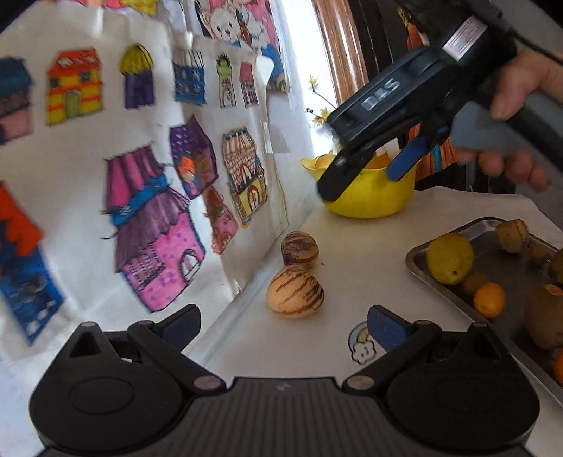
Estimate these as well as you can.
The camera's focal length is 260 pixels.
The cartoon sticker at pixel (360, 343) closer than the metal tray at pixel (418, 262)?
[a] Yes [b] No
a
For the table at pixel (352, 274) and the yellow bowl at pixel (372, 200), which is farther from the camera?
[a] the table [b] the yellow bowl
b
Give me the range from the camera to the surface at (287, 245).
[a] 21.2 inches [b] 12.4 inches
b
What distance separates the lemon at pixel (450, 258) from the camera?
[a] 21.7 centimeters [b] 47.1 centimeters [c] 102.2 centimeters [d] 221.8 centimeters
a
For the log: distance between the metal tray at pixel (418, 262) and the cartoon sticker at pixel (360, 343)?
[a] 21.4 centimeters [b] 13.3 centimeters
b
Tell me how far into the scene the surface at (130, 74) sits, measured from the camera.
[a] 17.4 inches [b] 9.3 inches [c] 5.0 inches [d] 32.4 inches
c
